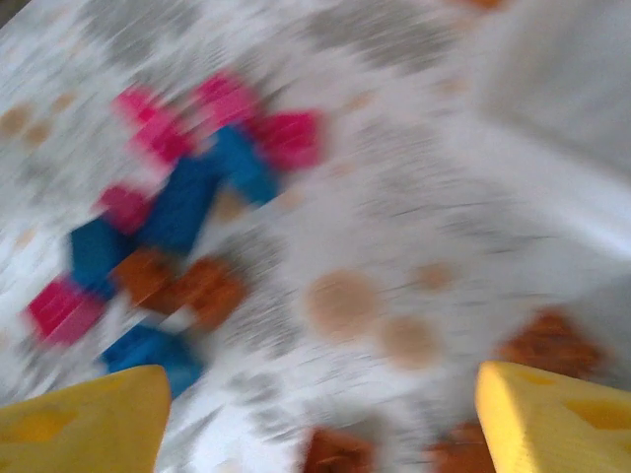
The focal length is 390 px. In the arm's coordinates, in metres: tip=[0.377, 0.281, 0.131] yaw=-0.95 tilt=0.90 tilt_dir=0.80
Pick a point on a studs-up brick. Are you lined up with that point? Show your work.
Studs-up brick: at (62, 312)
Going straight down, the gripper lands at: (371, 400)
Gap right in the image ~ -0.183 m
Gap up in the image ~ 0.052 m
Image right, in the arm's axes = (cos(yaw), sin(yaw)) = (cos(-0.95), sin(-0.95)) = (0.582, -0.813)
Image up, in the arm's axes = (-sin(yaw), cos(yaw)) = (0.813, 0.582)
Move = gap right * image right + gap up * image up = -0.183 * (0.582, -0.813) + 0.052 * (0.813, 0.582) = (-0.064, 0.179) m
Target = tip + move = (0.377, 0.281) + (-0.064, 0.179) = (0.313, 0.460) m
Length of the move = sqrt((-0.064)**2 + 0.179**2) = 0.190 m
Lined up (within 0.02 m)? 0.190 >= 0.02, so no
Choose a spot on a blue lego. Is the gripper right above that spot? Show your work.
Blue lego: at (145, 345)
Going straight down, the gripper lands at: (371, 400)
Gap right in the image ~ -0.109 m
Gap up in the image ~ 0.026 m
Image right, in the arm's axes = (cos(yaw), sin(yaw)) = (cos(-0.95), sin(-0.95)) = (0.582, -0.813)
Image up, in the arm's axes = (-sin(yaw), cos(yaw)) = (0.813, 0.582)
Move = gap right * image right + gap up * image up = -0.109 * (0.582, -0.813) + 0.026 * (0.813, 0.582) = (-0.042, 0.104) m
Target = tip + move = (0.377, 0.281) + (-0.042, 0.104) = (0.335, 0.385) m
Length of the move = sqrt((-0.042)**2 + 0.104**2) = 0.112 m
Lined up (within 0.02 m)? 0.112 >= 0.02, so no
